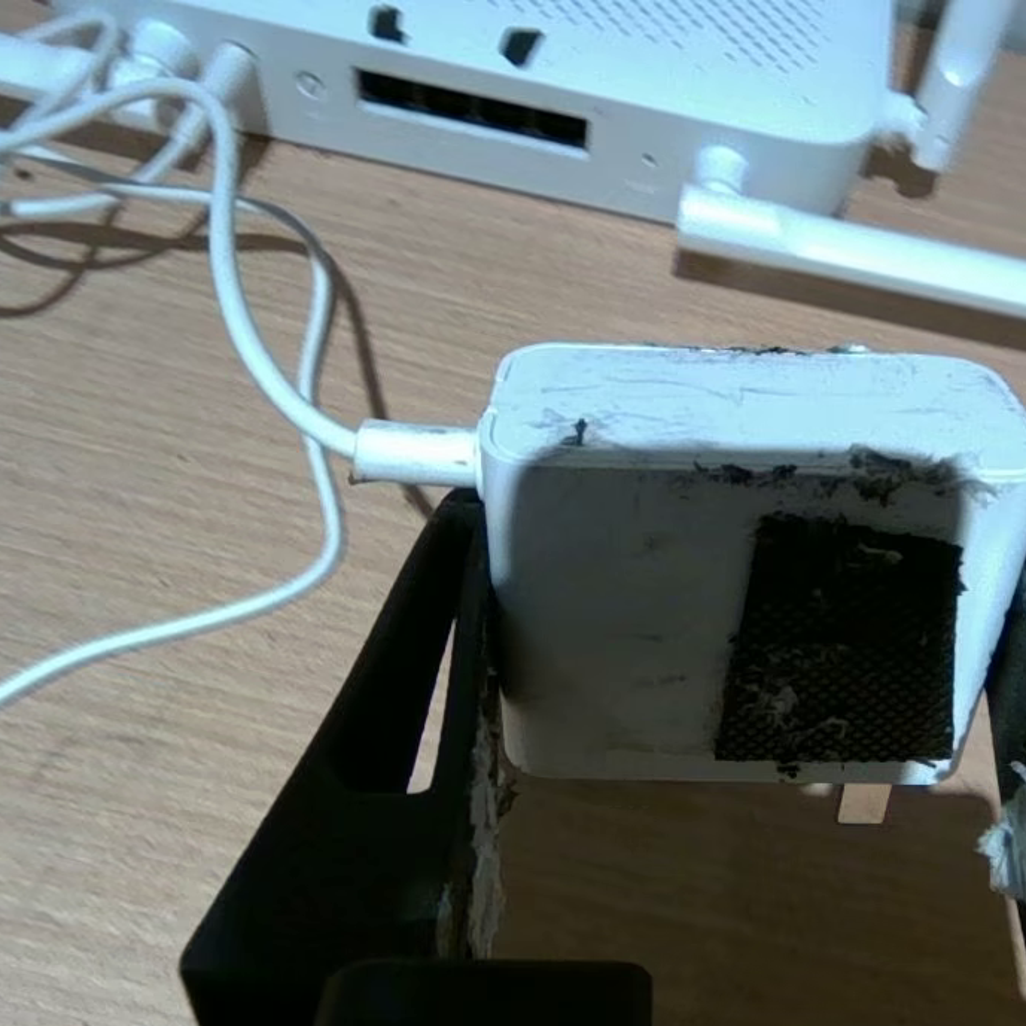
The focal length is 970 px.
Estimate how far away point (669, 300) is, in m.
0.23
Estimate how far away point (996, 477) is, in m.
0.10
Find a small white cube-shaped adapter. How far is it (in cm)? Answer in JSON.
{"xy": [763, 504], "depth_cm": 10.2}
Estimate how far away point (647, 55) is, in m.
0.21
